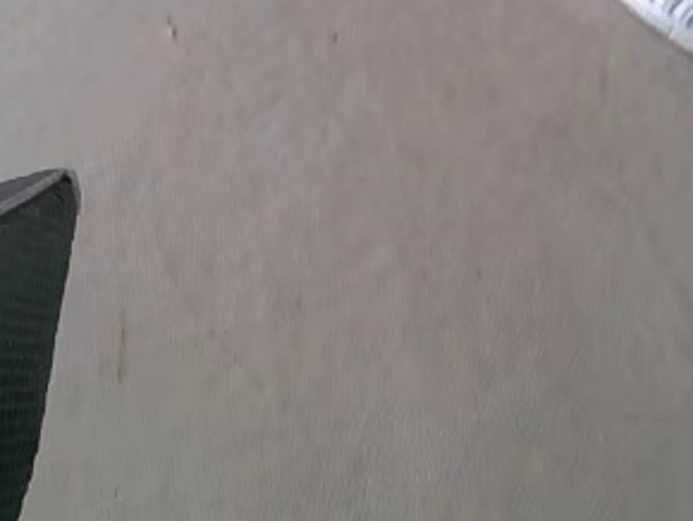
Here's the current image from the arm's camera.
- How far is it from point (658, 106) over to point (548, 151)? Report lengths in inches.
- 0.9 inches
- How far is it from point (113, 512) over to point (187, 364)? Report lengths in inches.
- 0.8 inches
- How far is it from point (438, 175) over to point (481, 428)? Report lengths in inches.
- 1.5 inches
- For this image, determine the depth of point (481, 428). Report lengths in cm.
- 13.0 centimeters
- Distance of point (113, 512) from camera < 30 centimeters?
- yes
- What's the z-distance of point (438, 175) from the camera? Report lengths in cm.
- 14.6 centimeters
